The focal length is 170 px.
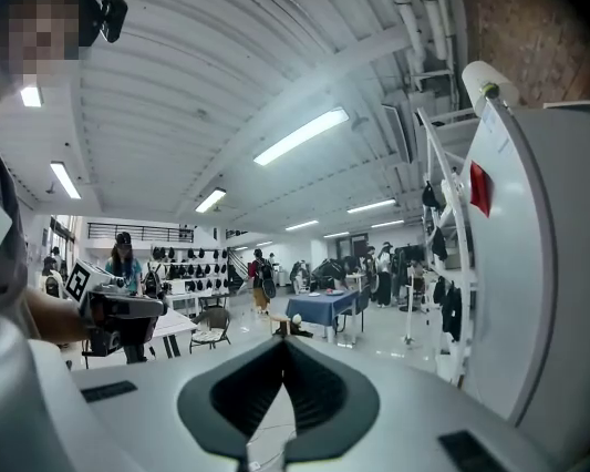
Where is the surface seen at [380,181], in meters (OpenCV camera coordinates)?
(1.891, -1.241, 3.515)

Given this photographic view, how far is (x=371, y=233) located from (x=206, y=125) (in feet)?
15.610

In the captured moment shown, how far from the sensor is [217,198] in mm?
2949

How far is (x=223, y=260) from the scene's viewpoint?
4313mm

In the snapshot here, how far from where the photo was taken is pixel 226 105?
153.6cm

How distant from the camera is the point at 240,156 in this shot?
8.011ft

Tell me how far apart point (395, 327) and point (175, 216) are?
5563 millimetres

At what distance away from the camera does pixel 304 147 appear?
7.960ft

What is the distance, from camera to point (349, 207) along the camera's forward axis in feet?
14.757

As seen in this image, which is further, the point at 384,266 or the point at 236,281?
the point at 236,281

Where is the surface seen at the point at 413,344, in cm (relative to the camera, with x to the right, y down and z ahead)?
(161.7, 139.1, 172.8)

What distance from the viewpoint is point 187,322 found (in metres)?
1.132

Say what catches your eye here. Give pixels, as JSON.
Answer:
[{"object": "lamp", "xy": [484, 82]}]

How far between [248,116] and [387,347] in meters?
3.362

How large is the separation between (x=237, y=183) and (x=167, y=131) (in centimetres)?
166.1

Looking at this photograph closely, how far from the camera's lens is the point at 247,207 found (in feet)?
14.619

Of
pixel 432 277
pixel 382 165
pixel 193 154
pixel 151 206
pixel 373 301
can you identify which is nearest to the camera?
pixel 432 277

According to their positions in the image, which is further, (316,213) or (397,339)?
(316,213)
